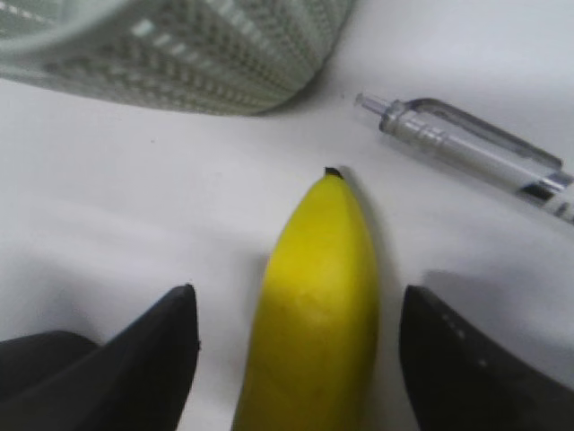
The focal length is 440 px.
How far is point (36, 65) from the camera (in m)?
0.076
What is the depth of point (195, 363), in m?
0.119
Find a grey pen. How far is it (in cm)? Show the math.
Pixel: (441, 130)
Edge pixels: (460, 170), (483, 121)
Span in pixels = √((483 - 460)² + (170 - 121)²) = 54 px
Real span ≈ 1.5 cm
Depth = focal length · real span / span in pixels = 440 · 1.5 / 54 = 12.2 cm
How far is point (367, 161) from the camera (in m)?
0.138
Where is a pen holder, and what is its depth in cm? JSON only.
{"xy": [200, 56], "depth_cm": 8.5}
